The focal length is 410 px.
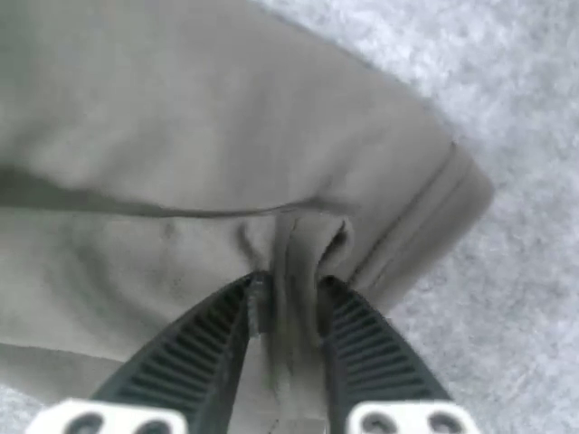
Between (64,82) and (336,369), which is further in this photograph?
(64,82)

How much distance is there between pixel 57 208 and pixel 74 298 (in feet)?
0.097

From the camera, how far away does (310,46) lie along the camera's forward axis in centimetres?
12.1

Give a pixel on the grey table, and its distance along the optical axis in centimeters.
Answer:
(507, 109), 13.4 centimeters

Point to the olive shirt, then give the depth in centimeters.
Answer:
[180,136], 12.6 centimeters

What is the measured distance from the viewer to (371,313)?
4.30 inches

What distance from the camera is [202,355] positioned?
9.3cm

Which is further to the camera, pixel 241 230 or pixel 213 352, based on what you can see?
pixel 241 230

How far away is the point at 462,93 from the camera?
0.430ft

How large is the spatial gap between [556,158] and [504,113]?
26mm

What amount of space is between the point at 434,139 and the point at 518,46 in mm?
39

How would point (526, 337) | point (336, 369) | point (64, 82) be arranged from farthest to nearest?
point (526, 337), point (64, 82), point (336, 369)

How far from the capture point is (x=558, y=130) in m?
0.137

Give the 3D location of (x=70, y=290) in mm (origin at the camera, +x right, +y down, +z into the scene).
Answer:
(-74, 24, 132)

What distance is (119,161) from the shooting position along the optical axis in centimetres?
12.7

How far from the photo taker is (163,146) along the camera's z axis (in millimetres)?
127

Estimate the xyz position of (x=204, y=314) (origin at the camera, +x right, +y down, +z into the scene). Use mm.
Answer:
(-24, 25, 106)

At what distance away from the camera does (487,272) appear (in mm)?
150

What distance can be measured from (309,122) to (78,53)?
2.77 inches
